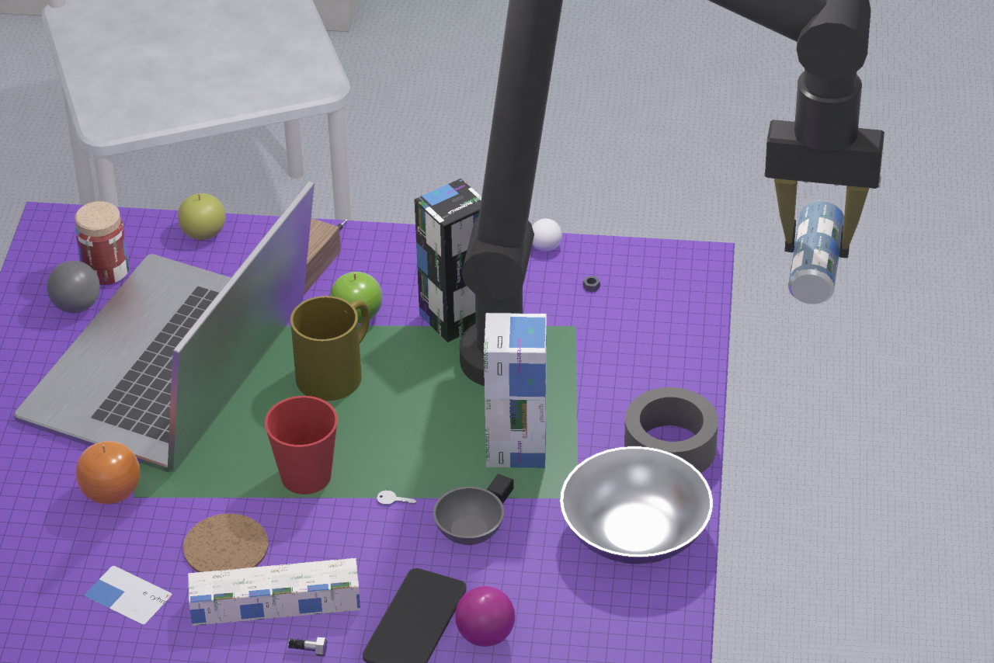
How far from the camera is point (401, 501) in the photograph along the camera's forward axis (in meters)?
2.996

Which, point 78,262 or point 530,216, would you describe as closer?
point 78,262

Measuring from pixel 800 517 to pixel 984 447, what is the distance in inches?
13.56

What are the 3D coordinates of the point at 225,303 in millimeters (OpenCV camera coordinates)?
(-316, -33, 2967)

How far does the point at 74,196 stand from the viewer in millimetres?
4602

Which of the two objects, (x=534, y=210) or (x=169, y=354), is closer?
(x=169, y=354)

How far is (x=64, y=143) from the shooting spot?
4716mm

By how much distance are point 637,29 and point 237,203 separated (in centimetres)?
90.7

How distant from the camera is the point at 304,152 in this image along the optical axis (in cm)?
468.7

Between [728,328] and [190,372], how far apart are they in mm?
701

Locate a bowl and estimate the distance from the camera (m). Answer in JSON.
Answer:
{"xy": [468, 515], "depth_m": 2.974}

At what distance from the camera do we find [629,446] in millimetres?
3025

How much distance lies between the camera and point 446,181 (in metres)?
4.621

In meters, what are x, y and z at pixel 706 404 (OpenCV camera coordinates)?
(0.250, 0.088, 3.044)

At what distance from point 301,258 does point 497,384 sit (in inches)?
14.53

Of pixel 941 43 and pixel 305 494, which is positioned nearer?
pixel 305 494

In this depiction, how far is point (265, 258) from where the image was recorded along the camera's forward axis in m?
3.043

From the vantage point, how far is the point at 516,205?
9.722ft

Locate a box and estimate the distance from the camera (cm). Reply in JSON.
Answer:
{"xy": [445, 257], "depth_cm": 310.5}
